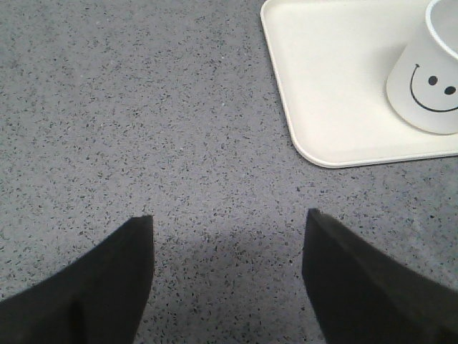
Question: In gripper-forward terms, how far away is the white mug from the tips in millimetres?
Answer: 204 mm.

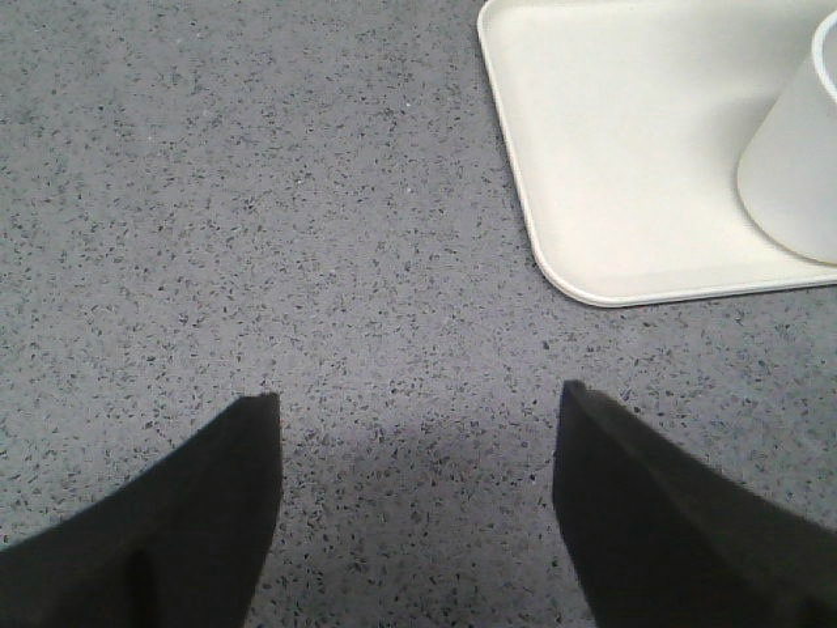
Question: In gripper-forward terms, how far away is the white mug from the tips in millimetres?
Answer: 195 mm.

